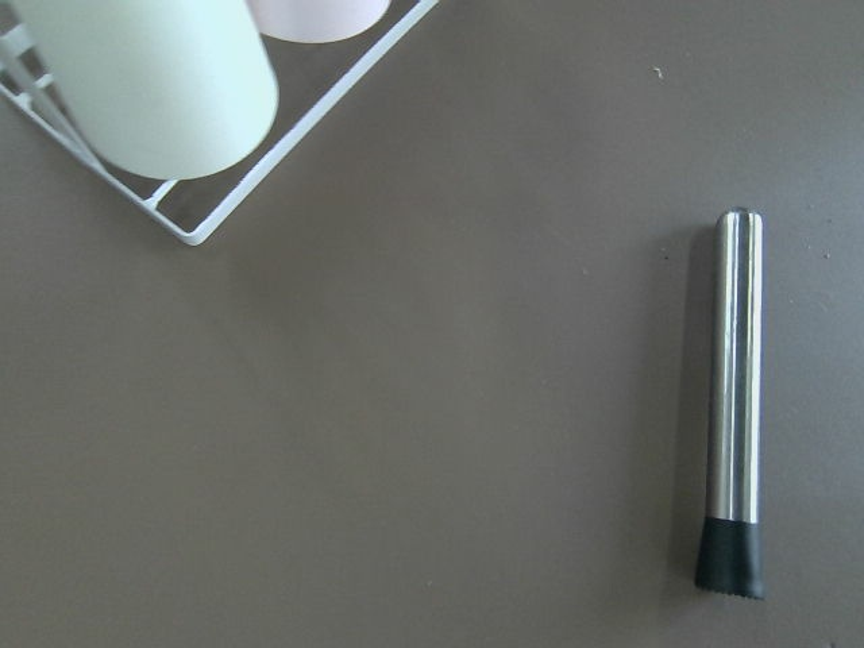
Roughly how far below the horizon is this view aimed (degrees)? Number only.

74

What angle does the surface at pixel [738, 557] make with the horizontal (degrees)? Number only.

18

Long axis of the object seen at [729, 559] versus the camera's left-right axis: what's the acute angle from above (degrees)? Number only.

81

